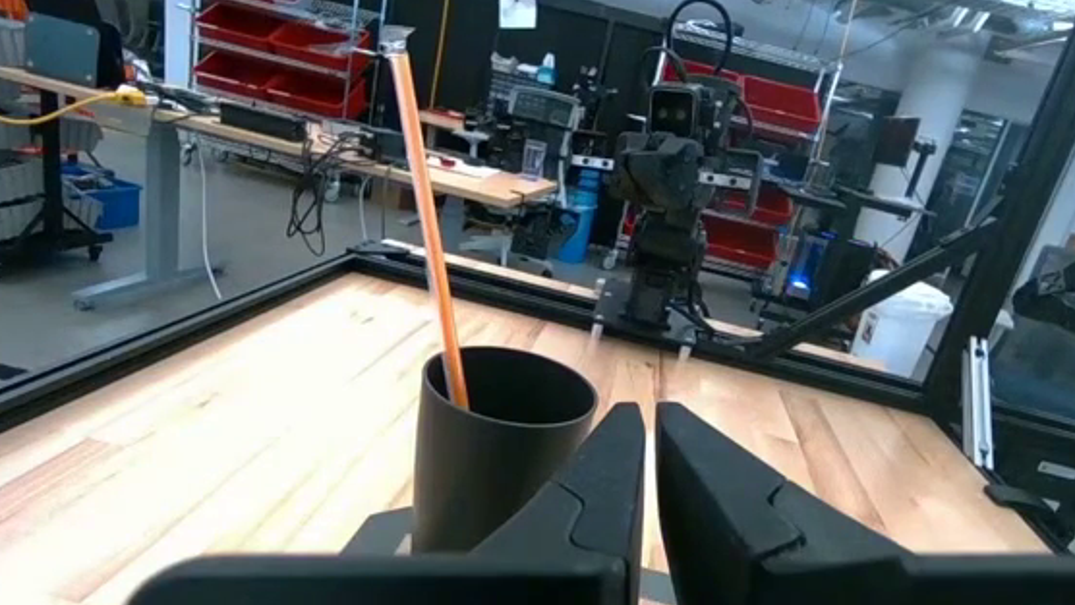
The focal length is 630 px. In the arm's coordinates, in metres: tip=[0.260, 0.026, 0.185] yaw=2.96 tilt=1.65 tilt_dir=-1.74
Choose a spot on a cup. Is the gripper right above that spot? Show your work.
Cup: at (497, 447)
Where the gripper would land: below the picture
Offset right in the picture ~ -0.032 m
Offset up in the picture ~ 0.117 m
Picture right, in the arm's axes = (cos(yaw), sin(yaw)) = (cos(2.96), sin(2.96)) = (-0.984, 0.181)
Picture up, in the arm's axes = (-sin(yaw), cos(yaw)) = (-0.181, -0.984)
Move = offset right * picture right + offset up * picture up = -0.032 * (-0.984, 0.181) + 0.117 * (-0.181, -0.984) = (0.010, -0.121) m
Goal = tip + move = (0.260, 0.026) + (0.010, -0.121) = (0.270, -0.095) m
Length of the move = sqrt(0.010**2 + (-0.121)**2) = 0.121 m
Lined up (within 0.02 m)? 0.121 >= 0.02, so no
